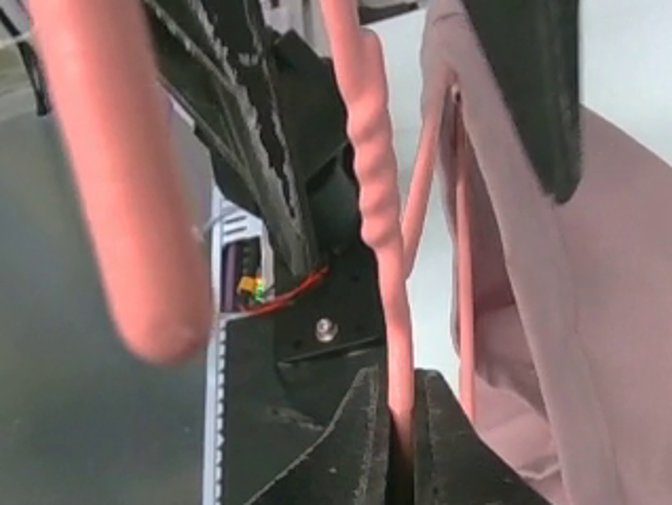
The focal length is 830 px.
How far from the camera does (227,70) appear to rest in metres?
0.165

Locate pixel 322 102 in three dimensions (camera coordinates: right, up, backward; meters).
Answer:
(-0.007, 0.083, -0.468)

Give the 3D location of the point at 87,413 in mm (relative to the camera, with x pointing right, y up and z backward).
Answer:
(-159, -104, -543)

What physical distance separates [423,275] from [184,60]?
347mm

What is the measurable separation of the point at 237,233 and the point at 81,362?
138mm

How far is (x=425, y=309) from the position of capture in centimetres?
51.0

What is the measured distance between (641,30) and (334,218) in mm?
282

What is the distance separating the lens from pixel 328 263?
1.778 feet

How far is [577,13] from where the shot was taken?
17.5 cm

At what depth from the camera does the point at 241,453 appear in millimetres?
482

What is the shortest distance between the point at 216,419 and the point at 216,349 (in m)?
0.053

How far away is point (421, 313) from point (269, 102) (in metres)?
0.357

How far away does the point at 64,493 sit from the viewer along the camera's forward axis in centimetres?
50.7

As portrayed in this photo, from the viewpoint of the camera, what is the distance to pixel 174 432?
50.9 cm

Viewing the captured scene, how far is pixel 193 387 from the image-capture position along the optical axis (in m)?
0.527

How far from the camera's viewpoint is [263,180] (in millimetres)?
174

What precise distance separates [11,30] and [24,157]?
11.5 centimetres

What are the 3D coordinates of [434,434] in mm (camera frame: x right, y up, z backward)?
(13, -24, -108)
